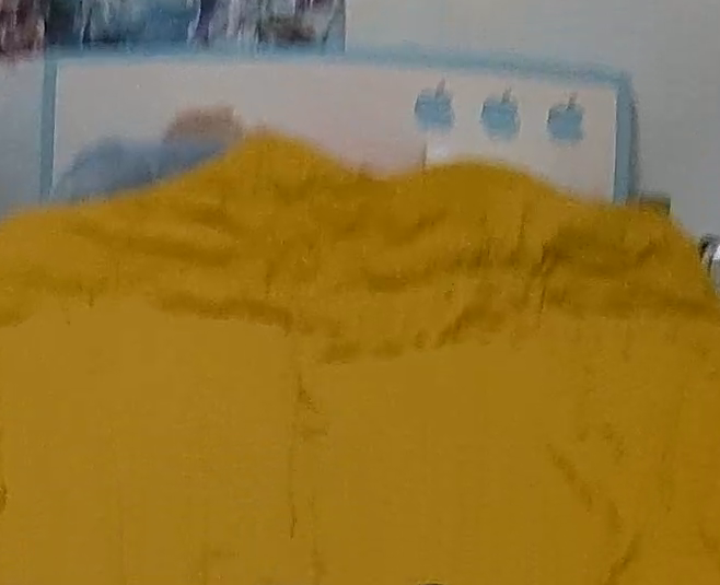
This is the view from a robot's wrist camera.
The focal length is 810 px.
Check whether the camera can see a mustard-yellow quilted bedspread. Return a boolean. True
Estimate the distance from the camera to point column 580, row 533. 66 cm
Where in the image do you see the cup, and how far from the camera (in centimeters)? I can't find the cup in this picture.
